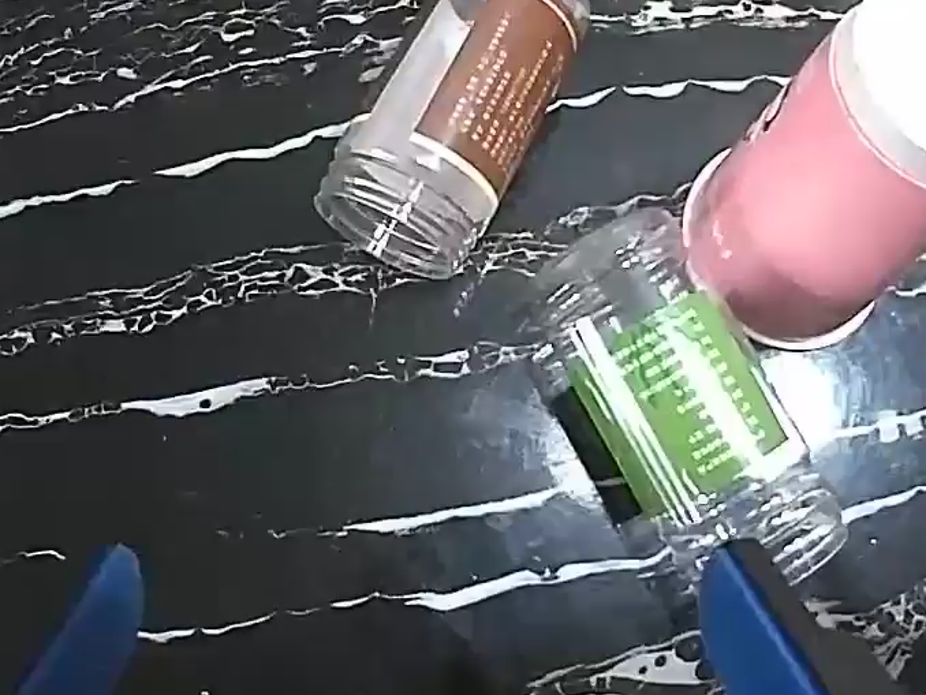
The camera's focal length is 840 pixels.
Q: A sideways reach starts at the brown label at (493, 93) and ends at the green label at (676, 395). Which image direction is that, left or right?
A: Right.
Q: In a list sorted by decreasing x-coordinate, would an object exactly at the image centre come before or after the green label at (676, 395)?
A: After.
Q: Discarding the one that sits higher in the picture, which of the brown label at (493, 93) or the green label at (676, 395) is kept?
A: The green label.
